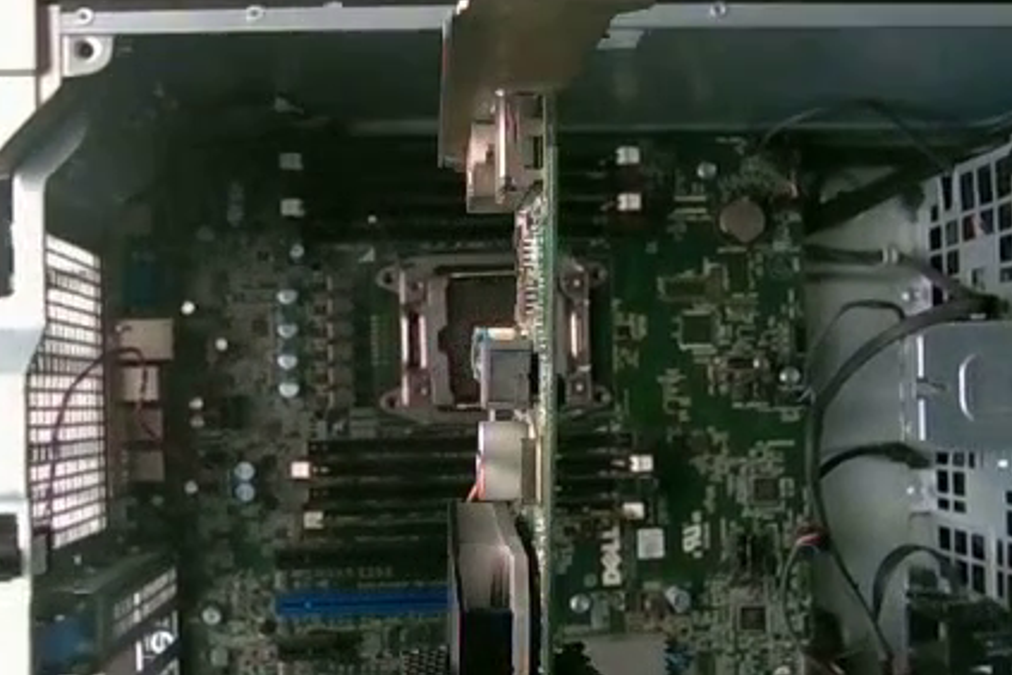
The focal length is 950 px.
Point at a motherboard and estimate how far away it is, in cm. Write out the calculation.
Pixel: (331, 281)
Edge pixels: (169, 448), (798, 444)
Size in pixels = sqrt((798 - 169)^2 + (448 - 444)^2) = 629 px
Actual size: about 28.3 cm
Depth = focal length * actual size / size in pixels = 950 * 28.3 / 629 = 42.7 cm
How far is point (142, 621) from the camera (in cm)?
35.9
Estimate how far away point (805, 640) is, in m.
0.43
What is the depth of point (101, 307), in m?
0.39
